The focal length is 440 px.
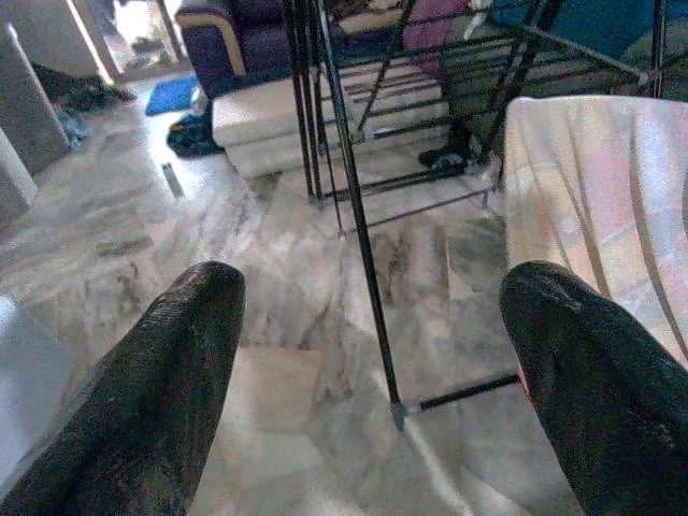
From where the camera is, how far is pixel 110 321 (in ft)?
3.325

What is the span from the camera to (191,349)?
71 millimetres

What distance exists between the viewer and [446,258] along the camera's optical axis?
106.4cm

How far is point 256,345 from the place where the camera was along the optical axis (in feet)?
3.069

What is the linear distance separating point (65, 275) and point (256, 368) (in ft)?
2.119

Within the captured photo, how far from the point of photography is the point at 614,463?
6.3cm

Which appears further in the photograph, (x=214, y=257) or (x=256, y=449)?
(x=214, y=257)

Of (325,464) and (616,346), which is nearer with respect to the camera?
(616,346)

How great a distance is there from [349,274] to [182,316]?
38.91 inches

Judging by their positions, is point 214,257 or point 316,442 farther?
point 214,257

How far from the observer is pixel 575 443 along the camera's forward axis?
7.3cm

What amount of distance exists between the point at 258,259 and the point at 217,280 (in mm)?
1056

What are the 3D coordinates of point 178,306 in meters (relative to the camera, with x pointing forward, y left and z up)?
(0.075, 0.029, -0.008)

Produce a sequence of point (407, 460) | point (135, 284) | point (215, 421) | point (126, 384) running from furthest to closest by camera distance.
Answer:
point (135, 284) → point (407, 460) → point (215, 421) → point (126, 384)

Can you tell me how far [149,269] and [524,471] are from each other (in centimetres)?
97.3

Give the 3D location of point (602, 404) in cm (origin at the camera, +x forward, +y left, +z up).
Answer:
(6.5, -3.9, -2.2)

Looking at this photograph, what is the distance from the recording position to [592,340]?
0.067 metres

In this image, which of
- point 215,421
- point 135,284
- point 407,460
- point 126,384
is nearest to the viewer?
point 126,384

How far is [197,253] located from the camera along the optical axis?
1.164 meters

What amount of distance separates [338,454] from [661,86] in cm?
78.3

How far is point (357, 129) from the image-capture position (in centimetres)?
62.4

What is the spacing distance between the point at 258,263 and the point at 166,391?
1.072 m

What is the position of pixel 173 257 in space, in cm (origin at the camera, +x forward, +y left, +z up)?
(116.1, 46.5, 0.1)
